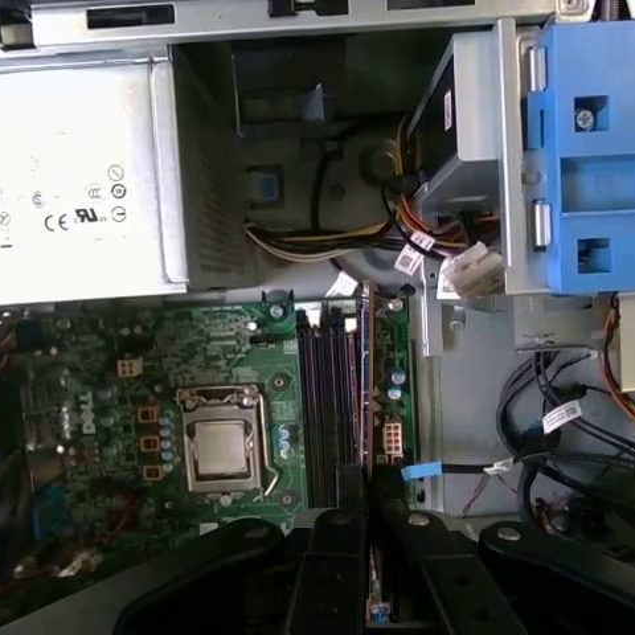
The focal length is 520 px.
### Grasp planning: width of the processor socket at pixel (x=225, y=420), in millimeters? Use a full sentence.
For the processor socket at pixel (x=225, y=420), the width is 52 millimeters.

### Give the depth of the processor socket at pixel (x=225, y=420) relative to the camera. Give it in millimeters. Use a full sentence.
The processor socket at pixel (x=225, y=420) has a depth from the camera of 320 millimeters.

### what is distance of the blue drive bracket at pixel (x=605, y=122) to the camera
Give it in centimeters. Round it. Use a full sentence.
The camera sees the blue drive bracket at pixel (x=605, y=122) at a depth of 16 centimeters.

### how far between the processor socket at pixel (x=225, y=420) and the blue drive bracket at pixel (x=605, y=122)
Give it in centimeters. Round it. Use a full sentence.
A straight line from the processor socket at pixel (x=225, y=420) to the blue drive bracket at pixel (x=605, y=122) would be 25 centimeters long.

